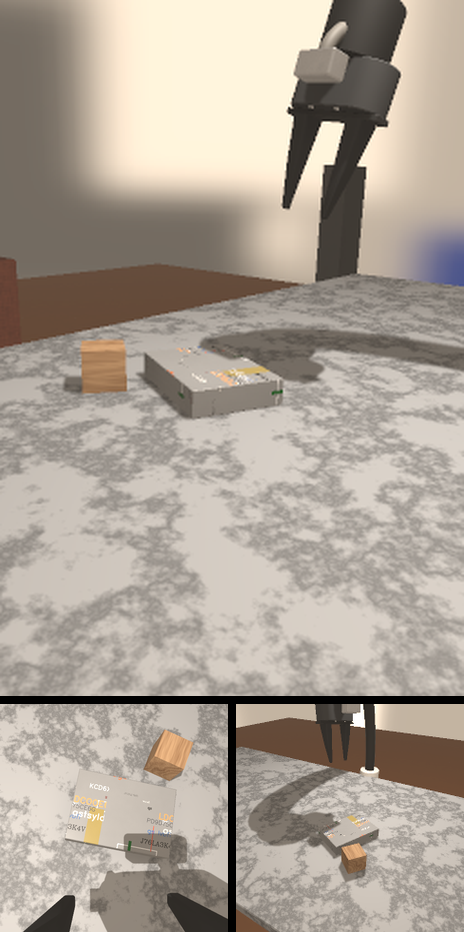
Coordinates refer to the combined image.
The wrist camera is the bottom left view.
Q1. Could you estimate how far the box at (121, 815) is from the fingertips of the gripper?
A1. 18.7 cm

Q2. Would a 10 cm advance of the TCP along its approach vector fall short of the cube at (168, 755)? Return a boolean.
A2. true

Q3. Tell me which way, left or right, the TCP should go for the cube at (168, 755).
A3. right

